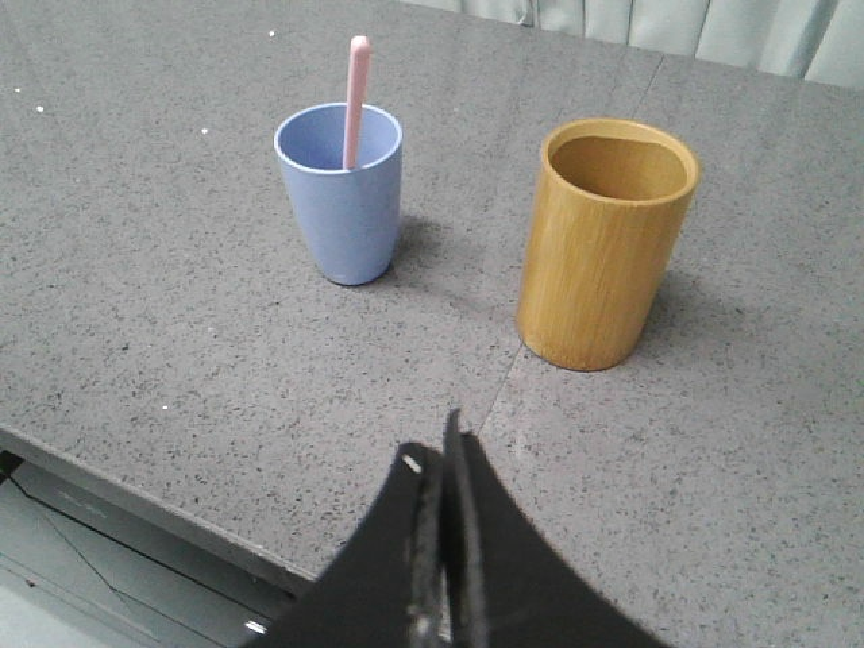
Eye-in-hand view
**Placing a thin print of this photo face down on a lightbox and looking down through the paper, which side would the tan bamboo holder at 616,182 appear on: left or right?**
Left

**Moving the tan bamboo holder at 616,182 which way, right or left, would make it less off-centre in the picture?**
Left

